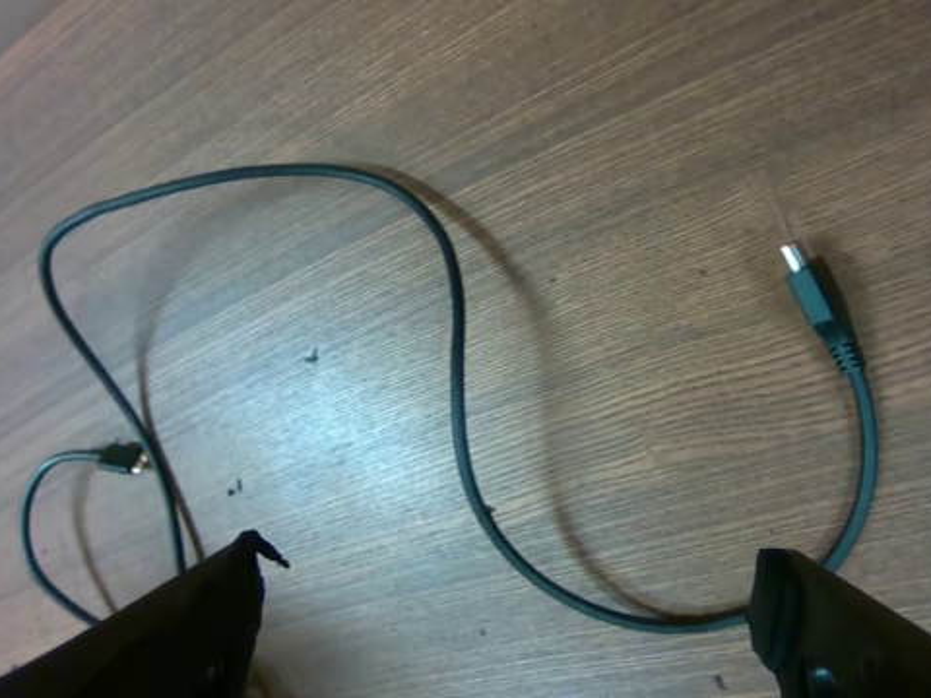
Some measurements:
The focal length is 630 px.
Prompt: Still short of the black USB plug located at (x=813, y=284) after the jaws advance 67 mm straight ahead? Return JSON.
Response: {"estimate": true}

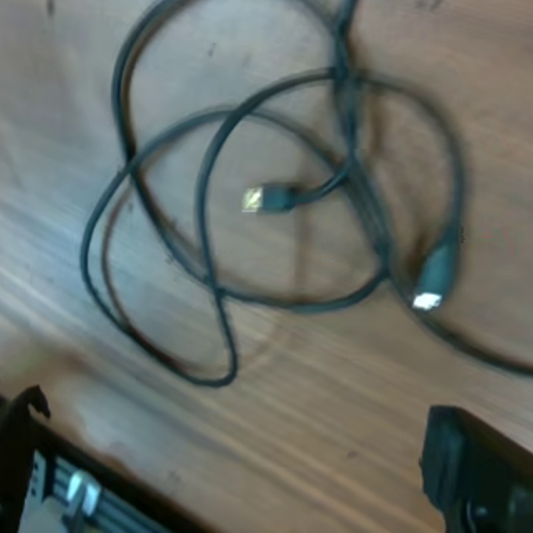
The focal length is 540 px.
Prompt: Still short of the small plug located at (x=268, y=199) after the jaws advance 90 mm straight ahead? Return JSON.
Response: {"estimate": true}

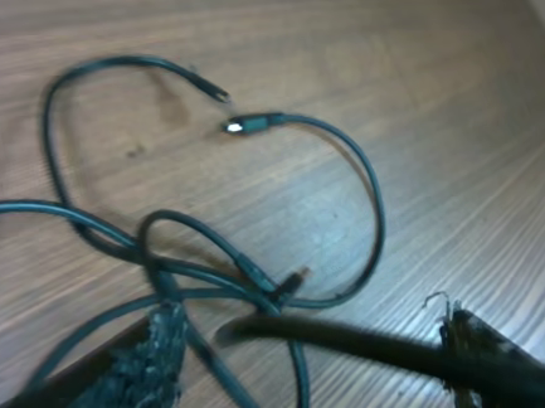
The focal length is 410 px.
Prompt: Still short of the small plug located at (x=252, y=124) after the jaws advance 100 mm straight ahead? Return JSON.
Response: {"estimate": true}

